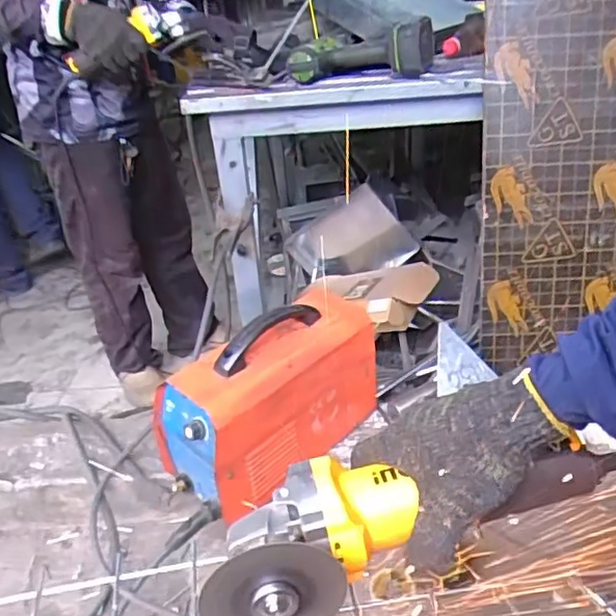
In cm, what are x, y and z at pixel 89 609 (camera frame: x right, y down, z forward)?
(-31.3, 43.2, 88.8)

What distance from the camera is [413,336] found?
1.77 meters

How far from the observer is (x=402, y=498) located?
16.24 inches

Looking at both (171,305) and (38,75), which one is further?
(171,305)

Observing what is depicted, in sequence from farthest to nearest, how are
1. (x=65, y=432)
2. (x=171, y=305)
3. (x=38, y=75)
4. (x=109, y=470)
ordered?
1. (x=171, y=305)
2. (x=38, y=75)
3. (x=65, y=432)
4. (x=109, y=470)

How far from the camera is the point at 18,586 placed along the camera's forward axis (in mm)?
943

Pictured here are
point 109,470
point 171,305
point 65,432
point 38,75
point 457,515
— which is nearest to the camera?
point 457,515

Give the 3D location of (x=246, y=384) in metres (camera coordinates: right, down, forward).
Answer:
(-0.082, 0.103, 0.817)

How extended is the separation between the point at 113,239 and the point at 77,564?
0.77 m

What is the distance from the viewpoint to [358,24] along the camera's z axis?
127.5 cm

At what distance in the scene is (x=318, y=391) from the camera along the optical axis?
89.6cm

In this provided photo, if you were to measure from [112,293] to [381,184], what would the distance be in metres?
0.91

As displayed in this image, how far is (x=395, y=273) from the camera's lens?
164.8cm

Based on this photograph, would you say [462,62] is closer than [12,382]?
Yes

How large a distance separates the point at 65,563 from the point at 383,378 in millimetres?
741

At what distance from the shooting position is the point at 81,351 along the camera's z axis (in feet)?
6.49

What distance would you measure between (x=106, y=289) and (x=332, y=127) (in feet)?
2.59

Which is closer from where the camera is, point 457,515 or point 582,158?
point 457,515

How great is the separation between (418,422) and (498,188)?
0.73 metres

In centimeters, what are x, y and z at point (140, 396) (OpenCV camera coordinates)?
(-46.7, 24.6, 171.7)

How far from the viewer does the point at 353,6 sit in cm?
128.0

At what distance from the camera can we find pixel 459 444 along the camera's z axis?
393 mm

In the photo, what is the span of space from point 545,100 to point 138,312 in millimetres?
1108
